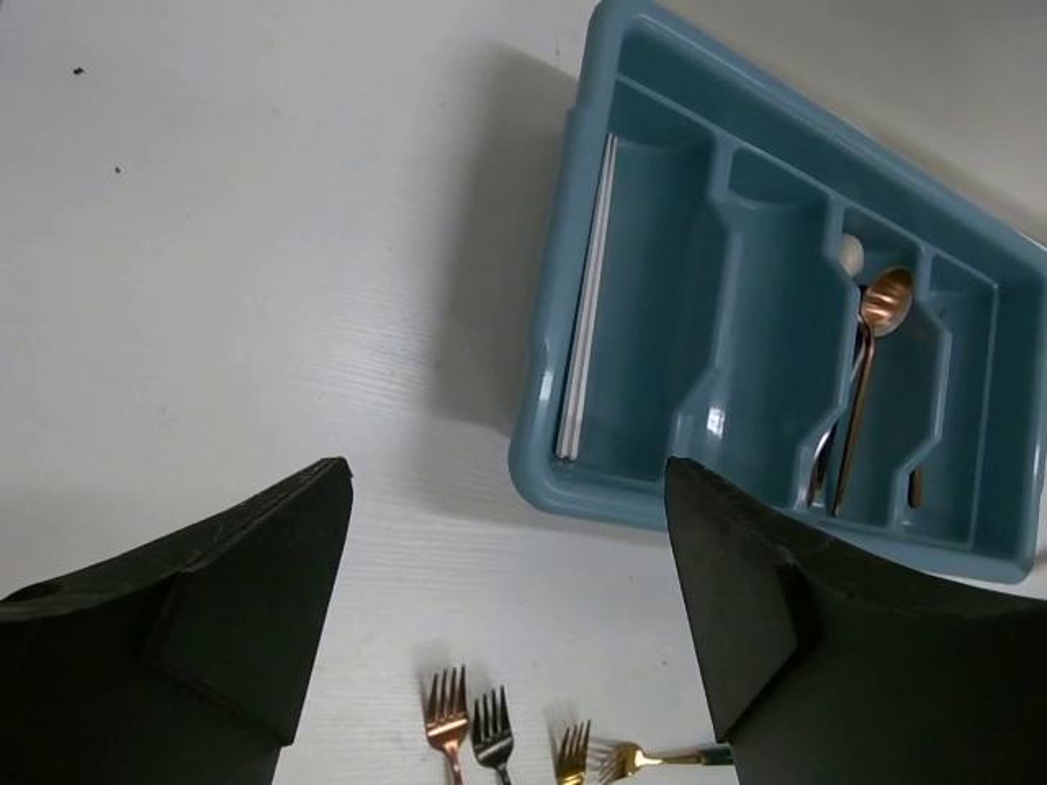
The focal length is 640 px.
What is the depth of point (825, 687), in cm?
7.0
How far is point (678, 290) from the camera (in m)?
0.439
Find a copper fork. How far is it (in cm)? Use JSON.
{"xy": [445, 710], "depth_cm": 39.3}
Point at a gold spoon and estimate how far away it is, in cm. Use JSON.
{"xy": [885, 306], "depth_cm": 52.7}
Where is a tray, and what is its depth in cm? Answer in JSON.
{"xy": [722, 350], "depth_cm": 40.5}
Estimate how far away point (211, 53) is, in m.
0.345
